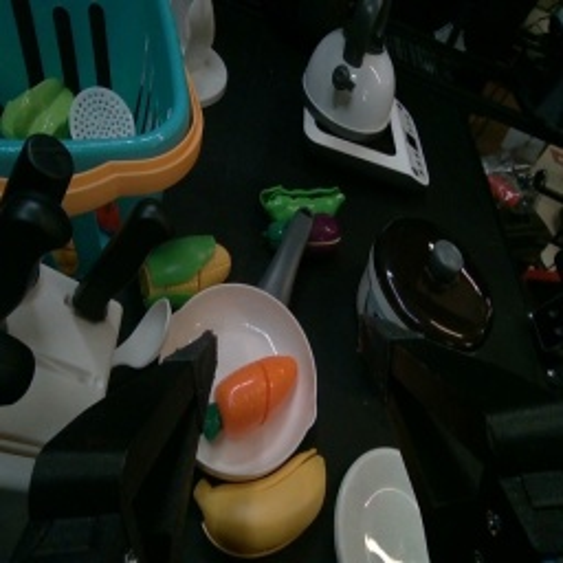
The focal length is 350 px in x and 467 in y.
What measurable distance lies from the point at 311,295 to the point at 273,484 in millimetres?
163

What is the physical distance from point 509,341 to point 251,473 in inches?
13.35

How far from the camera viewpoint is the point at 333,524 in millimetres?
257

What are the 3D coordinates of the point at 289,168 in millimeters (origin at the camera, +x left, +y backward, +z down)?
(-9, -442, -112)

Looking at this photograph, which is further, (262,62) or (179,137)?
(262,62)

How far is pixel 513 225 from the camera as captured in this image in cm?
91.3

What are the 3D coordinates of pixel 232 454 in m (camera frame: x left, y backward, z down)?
(0.035, -0.239, 0.089)

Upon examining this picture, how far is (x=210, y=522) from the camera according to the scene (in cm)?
21.2

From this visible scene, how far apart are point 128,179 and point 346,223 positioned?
286mm

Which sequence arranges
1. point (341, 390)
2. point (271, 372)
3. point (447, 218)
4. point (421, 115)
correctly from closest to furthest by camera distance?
point (271, 372)
point (341, 390)
point (447, 218)
point (421, 115)

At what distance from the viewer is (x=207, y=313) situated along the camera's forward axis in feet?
0.911

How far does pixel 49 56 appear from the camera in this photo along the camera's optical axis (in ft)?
1.126

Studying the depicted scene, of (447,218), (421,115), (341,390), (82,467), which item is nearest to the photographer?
(82,467)

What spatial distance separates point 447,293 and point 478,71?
893 mm

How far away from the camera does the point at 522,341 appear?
1.331 feet

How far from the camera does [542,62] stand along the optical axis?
2.941ft

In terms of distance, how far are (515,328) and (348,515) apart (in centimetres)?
30.2

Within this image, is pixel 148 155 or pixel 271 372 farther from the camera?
pixel 271 372

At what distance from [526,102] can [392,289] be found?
2.565 ft

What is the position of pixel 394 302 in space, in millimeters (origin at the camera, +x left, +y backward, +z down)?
(-93, -284, 11)

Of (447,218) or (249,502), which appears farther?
(447,218)

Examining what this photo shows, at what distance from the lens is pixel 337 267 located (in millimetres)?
383

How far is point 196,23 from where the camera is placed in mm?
435
